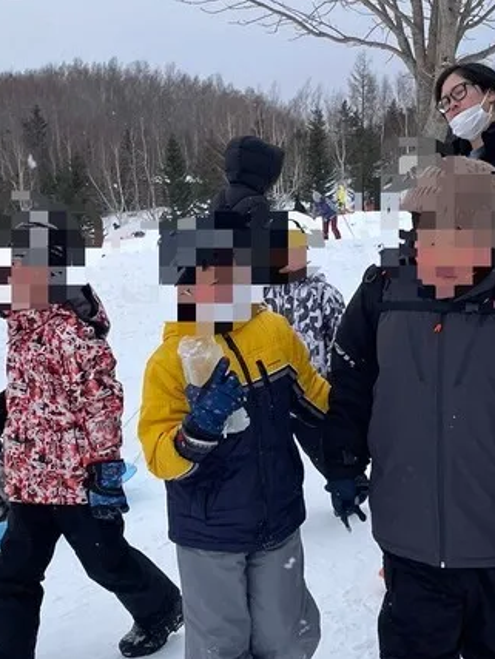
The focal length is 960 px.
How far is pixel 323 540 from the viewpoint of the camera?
4365 mm

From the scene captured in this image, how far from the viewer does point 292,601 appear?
258 cm

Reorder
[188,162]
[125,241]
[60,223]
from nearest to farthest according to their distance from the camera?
1. [60,223]
2. [125,241]
3. [188,162]

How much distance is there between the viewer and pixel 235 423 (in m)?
2.39

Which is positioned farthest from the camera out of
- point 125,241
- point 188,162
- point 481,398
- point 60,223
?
point 188,162

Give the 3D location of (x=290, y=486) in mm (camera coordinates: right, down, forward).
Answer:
(114, 416, 2552)

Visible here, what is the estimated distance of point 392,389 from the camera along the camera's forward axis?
2.43m

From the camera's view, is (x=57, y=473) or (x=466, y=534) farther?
(x=57, y=473)

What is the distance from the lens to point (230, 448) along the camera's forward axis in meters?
2.46

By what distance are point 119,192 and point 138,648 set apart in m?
57.5

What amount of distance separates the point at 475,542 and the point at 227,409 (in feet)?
2.27

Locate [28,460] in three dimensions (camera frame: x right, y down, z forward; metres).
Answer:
(-0.68, 0.41, 2.99)

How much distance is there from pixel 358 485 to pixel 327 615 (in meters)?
1.29

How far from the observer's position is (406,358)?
2399 millimetres

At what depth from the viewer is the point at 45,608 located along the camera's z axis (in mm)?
3753

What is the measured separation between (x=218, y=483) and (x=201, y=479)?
0.05 metres

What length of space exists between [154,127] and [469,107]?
214 feet

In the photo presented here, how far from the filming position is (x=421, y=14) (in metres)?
8.06

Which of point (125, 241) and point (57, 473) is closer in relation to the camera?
point (57, 473)

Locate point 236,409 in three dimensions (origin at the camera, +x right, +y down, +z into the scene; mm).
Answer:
(-27, 196, 2355)

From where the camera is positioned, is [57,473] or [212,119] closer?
[57,473]

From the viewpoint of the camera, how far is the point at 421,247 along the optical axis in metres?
2.37

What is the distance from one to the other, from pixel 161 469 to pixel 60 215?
3.29 feet
